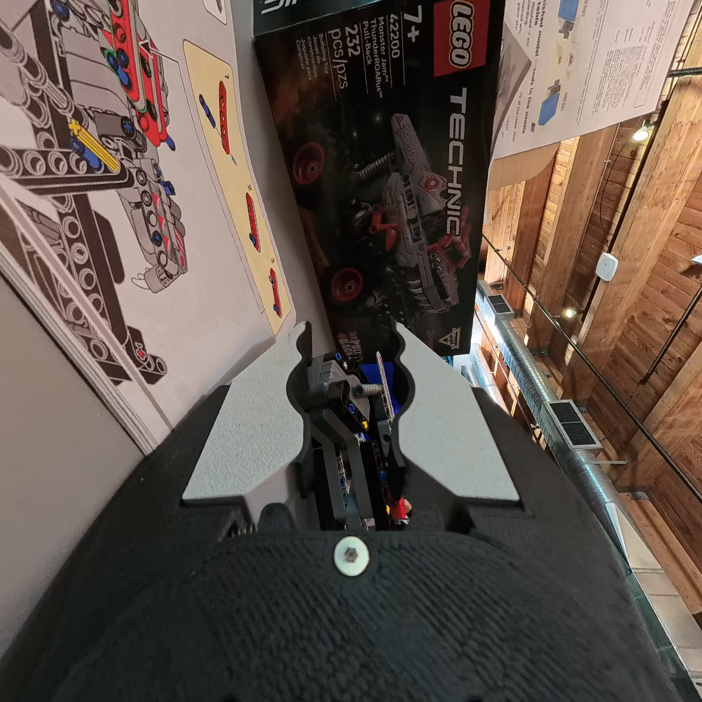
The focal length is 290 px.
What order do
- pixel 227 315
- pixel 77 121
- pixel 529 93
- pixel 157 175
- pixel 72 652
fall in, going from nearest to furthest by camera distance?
pixel 72 652, pixel 77 121, pixel 157 175, pixel 227 315, pixel 529 93

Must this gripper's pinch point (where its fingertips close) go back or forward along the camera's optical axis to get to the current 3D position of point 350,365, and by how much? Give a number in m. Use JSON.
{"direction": "forward", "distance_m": 0.031}

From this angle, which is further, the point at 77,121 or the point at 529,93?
the point at 529,93

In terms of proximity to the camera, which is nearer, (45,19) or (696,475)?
(45,19)

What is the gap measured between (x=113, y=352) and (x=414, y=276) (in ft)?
0.754

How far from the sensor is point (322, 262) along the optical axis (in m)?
0.255

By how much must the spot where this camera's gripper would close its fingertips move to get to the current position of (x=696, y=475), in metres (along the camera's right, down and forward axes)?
(3.116, 1.141, 2.505)

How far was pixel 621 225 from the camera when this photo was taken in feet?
9.614

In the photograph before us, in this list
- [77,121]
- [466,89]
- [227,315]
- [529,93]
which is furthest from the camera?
[529,93]

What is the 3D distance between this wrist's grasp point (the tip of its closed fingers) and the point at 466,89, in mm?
163

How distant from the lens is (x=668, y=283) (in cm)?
286.9

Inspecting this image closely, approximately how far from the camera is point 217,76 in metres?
0.118

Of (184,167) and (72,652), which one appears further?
(184,167)

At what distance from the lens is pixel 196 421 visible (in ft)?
0.261

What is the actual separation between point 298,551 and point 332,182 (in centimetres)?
22.8

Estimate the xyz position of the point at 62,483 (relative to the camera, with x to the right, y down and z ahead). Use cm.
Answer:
(-5.4, 2.5, 5.5)

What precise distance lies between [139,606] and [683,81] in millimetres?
3888

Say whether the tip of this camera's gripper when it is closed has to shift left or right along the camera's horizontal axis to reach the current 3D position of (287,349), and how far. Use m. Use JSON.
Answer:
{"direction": "left", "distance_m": 0.024}

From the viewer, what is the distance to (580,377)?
395.4 cm

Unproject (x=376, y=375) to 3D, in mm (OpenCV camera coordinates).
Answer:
(34, 33, 396)

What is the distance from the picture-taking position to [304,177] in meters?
0.214

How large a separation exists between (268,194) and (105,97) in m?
0.106

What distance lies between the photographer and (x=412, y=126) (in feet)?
0.631

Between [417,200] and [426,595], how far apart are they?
23.3cm

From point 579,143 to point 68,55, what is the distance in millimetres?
4922

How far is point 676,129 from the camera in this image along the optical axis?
92.15 inches

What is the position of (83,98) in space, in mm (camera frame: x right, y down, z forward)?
(-59, -56, 65)
